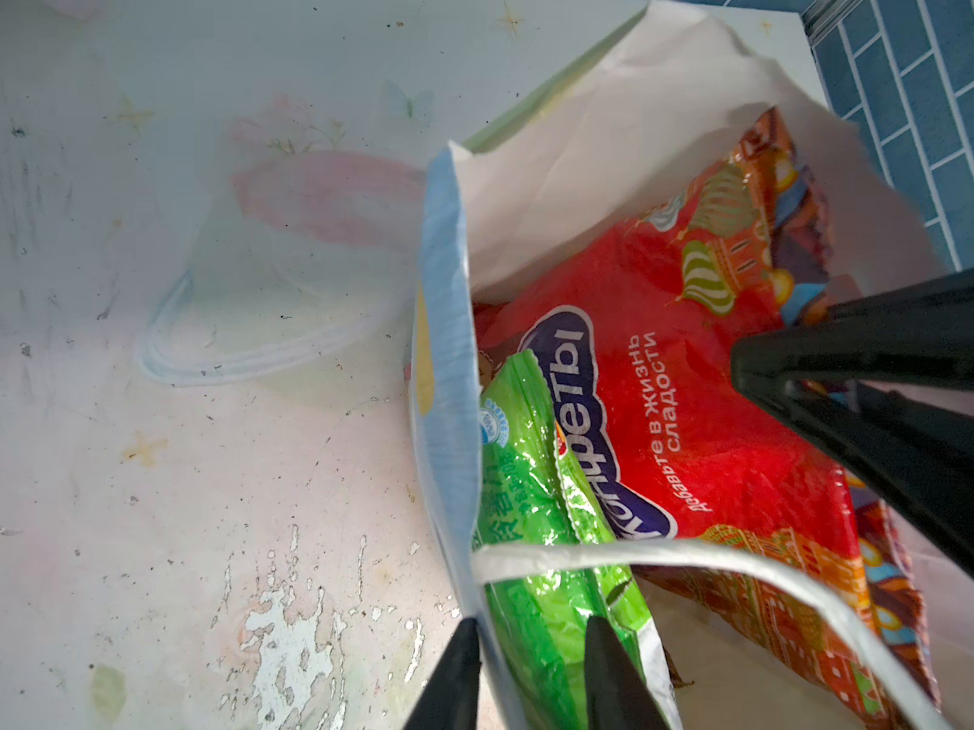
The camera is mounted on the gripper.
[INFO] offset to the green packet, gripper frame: right: 0.2 centimetres, up: 0.1 centimetres and forward: 3.6 centimetres
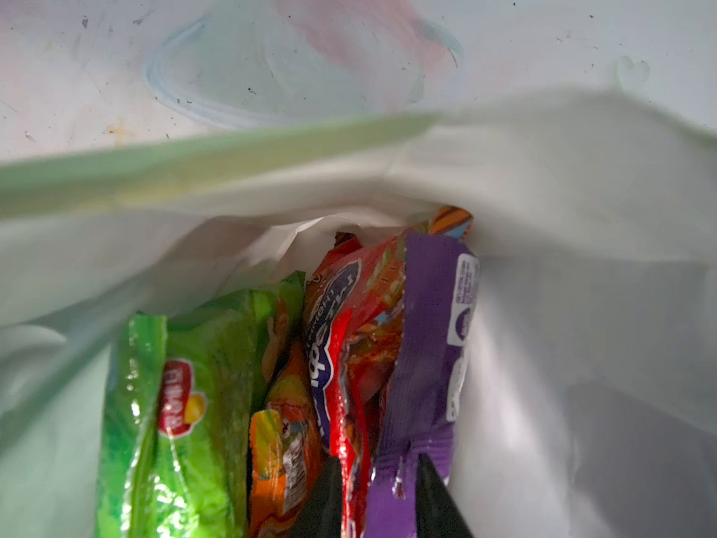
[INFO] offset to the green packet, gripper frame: left: 5.7 centimetres, down: 0.5 centimetres and back: 1.0 centimetres
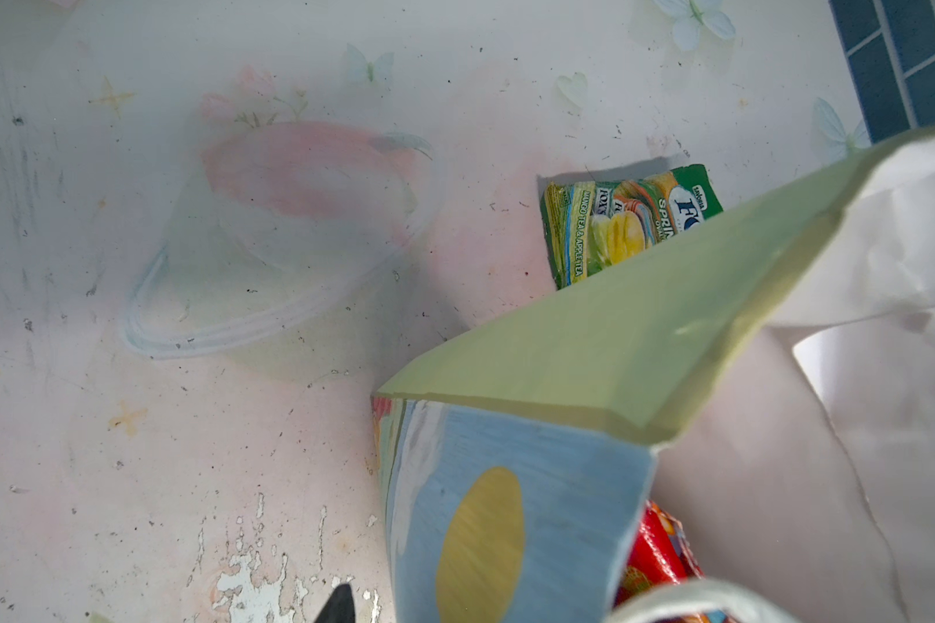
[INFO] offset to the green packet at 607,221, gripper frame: right: 15.5 centimetres, up: 4.3 centimetres and forward: 28.7 centimetres
